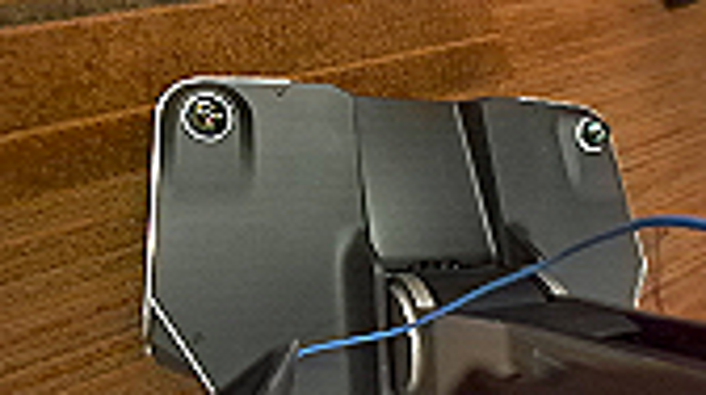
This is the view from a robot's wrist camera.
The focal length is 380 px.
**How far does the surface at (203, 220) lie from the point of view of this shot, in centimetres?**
roughly 39.4 cm

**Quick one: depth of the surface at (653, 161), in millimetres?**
roughly 1008 mm

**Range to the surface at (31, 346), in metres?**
roughly 0.578 m

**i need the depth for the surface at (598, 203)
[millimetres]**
roughly 549 mm

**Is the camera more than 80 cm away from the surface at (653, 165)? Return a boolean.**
true

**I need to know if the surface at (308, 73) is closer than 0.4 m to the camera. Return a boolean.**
false

